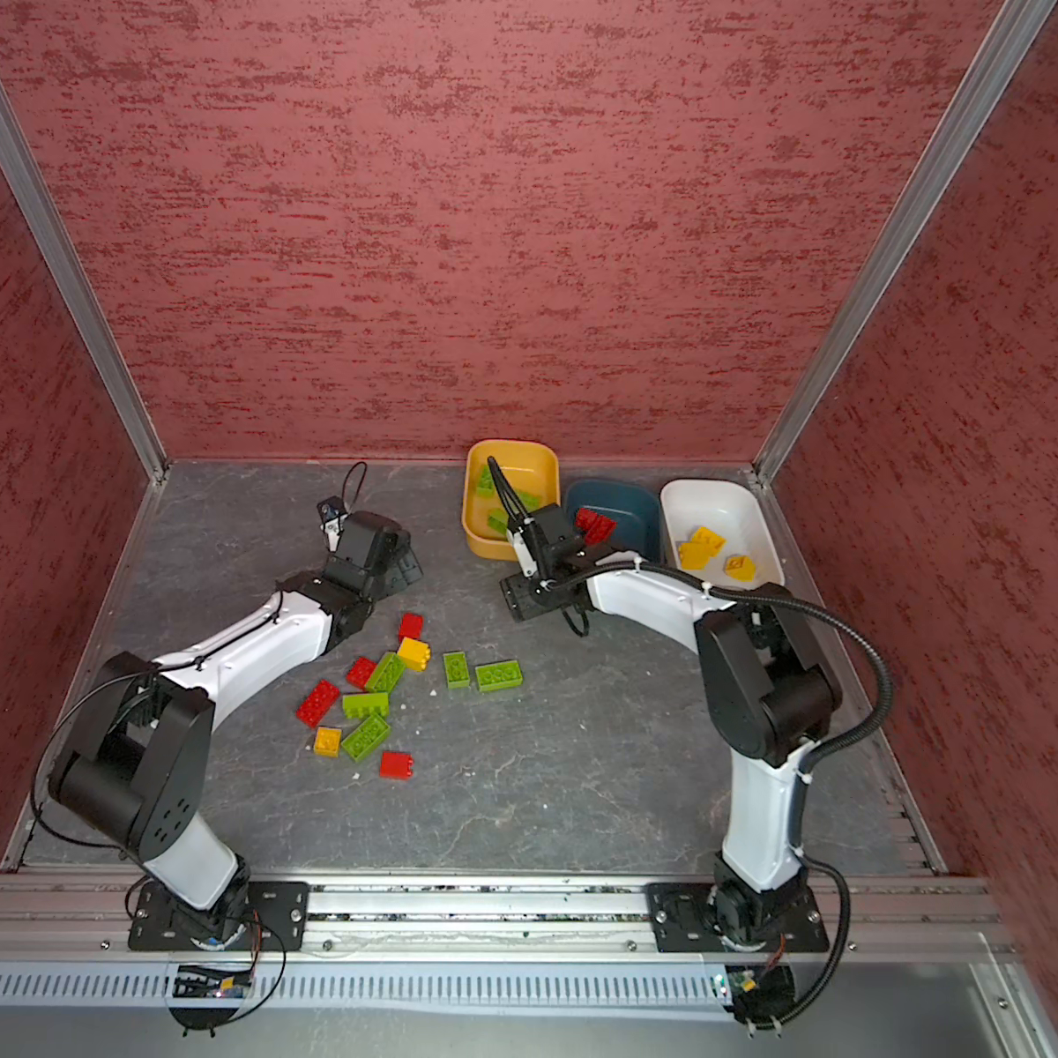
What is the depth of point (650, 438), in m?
1.228
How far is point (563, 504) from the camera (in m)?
1.090
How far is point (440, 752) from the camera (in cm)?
88.8
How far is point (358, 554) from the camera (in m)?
0.703
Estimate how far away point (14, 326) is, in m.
0.848
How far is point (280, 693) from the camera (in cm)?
94.5
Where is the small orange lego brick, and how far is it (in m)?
(327, 742), 0.883 m
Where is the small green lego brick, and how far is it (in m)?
(457, 667), 0.947 m
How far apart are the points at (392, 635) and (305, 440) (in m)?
0.450
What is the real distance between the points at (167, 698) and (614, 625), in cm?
72.3
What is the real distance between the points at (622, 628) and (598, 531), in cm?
17.8
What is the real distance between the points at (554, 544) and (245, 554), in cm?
56.6
